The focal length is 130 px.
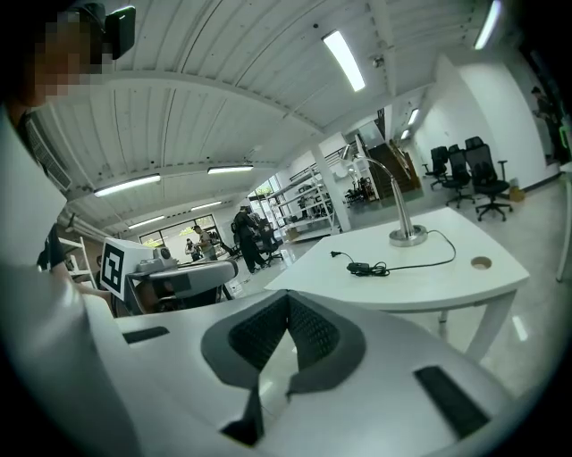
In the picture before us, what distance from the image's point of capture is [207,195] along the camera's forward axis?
4.45 m

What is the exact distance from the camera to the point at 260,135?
2.64 meters

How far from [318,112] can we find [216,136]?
217.8 cm

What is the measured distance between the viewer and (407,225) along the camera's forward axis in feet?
1.35

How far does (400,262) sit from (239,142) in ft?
10.87

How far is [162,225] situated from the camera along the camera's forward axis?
411.8 cm

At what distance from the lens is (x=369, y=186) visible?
183.51 inches

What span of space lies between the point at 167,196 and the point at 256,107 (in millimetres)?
3626

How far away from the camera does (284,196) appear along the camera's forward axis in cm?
456.2

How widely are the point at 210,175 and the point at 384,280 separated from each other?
4.23 meters

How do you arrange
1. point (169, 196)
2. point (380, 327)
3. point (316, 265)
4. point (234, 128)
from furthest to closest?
point (169, 196) → point (234, 128) → point (316, 265) → point (380, 327)

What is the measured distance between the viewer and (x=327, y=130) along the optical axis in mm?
3085

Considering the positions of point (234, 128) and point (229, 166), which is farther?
point (229, 166)

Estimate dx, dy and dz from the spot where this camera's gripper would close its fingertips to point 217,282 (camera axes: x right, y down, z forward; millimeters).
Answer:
(-71, 9, 28)

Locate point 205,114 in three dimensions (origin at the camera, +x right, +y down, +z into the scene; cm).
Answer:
(-125.4, -170.6, 151.3)

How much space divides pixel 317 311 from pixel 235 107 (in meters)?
2.62

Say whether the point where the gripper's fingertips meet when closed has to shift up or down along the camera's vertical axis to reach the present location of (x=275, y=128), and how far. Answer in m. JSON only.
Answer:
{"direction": "up", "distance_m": 2.196}

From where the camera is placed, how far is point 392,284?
0.27 m

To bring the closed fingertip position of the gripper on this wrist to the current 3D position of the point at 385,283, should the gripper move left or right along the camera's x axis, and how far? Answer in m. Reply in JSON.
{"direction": "right", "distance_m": 0.256}

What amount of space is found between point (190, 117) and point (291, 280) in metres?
2.52

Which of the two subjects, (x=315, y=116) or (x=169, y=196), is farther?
(x=169, y=196)

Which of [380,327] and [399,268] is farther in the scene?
[399,268]

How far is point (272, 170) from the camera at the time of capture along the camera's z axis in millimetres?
4428

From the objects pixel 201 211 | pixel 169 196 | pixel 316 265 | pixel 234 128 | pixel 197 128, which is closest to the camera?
pixel 316 265

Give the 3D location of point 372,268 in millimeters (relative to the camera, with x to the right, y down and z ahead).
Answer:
(245, 121, 346)

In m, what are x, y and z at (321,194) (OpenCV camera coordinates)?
(0.845, -0.814, 3.284)

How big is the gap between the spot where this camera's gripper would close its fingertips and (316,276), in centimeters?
41.7
